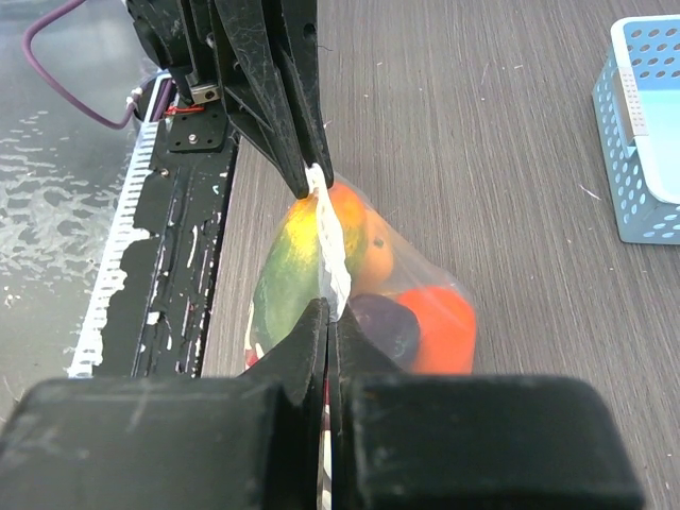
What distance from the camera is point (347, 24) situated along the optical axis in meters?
0.566

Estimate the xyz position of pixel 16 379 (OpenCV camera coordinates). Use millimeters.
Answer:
(-309, 117, 401)

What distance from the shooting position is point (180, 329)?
1.325 ft

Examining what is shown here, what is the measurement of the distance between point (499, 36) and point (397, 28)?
131mm

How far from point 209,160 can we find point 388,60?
0.847ft

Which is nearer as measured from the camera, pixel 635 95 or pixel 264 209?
pixel 635 95

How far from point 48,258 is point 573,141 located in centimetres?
58.4

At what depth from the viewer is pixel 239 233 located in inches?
17.45

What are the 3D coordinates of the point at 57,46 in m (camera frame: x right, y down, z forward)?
(-0.423, -0.327, 0.632)

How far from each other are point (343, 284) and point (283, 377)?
2.33 inches

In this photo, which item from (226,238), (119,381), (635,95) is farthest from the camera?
(226,238)

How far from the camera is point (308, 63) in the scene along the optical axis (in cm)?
21.6

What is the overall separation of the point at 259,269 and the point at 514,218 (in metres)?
0.258

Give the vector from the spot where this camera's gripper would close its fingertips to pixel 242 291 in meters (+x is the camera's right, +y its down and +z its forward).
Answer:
(-0.088, 0.014, 0.264)

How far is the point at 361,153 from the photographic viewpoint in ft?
1.536

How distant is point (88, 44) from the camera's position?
626 millimetres

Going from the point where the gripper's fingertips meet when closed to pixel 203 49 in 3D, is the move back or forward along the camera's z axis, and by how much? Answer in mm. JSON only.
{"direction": "forward", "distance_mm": 83}

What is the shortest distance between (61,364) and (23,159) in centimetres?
29.5

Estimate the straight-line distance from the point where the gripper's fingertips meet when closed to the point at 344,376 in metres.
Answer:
0.069

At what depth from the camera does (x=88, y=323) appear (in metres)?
0.418

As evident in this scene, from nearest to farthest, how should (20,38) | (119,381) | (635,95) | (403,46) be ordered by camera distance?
(119,381) → (635,95) → (403,46) → (20,38)

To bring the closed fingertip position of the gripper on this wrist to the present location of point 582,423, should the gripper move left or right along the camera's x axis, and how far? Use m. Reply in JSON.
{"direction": "right", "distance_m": 0.022}

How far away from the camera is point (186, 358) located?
39.1 centimetres

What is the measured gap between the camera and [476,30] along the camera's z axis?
0.530 m

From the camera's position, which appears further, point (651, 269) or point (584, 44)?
point (584, 44)

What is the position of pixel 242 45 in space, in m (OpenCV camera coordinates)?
(-0.044, -0.104, 0.200)

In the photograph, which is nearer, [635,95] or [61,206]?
[635,95]
